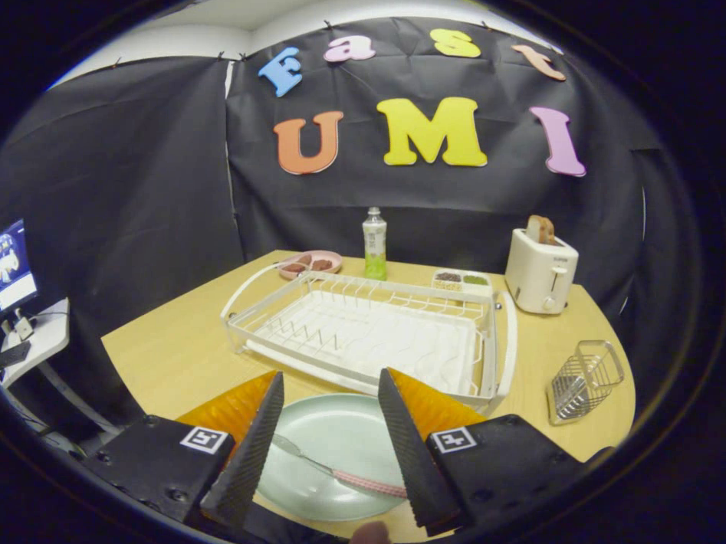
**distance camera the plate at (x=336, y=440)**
It's 20.9 centimeters away.

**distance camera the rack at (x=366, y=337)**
It's 42.2 centimeters away.

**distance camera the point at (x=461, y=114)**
It's 57.2 centimeters away.

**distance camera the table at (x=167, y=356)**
It's 31.7 centimeters away.

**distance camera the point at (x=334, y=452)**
It's 19.2 centimeters away.

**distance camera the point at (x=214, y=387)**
It's 27.6 centimeters away.

